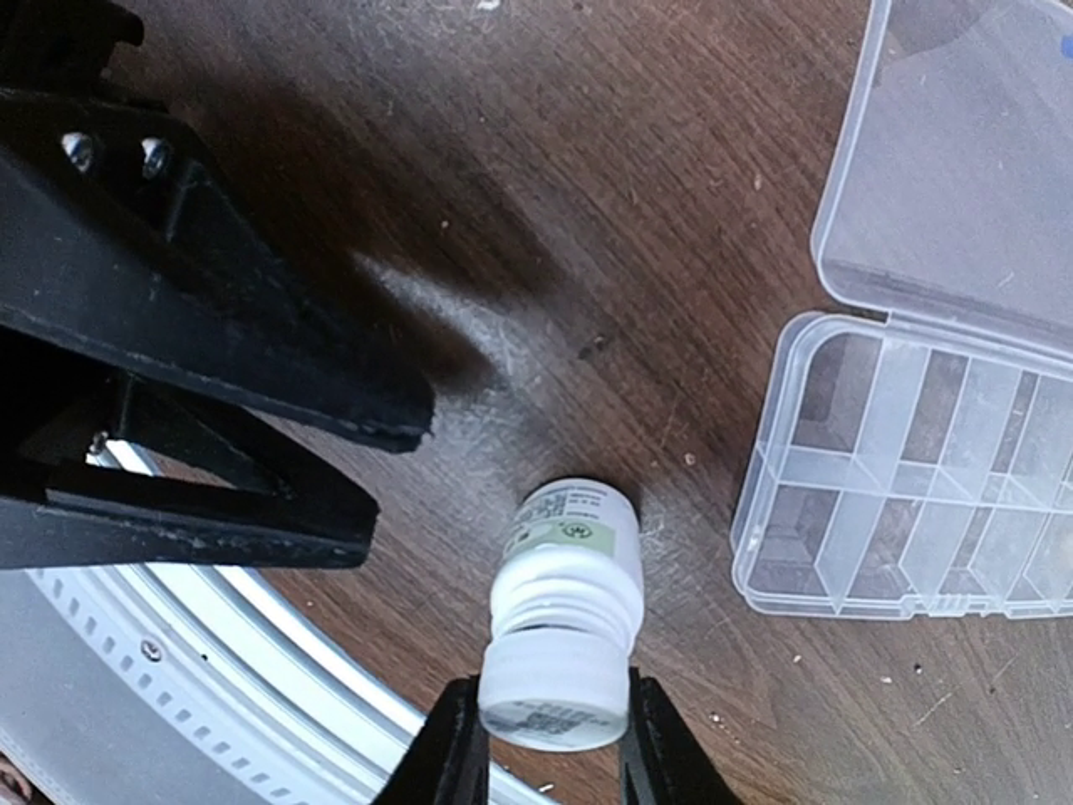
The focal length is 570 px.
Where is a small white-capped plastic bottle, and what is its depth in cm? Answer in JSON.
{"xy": [567, 591], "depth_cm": 9.2}
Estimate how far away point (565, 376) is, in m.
0.121
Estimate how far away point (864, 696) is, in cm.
14.1
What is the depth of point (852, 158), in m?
0.098
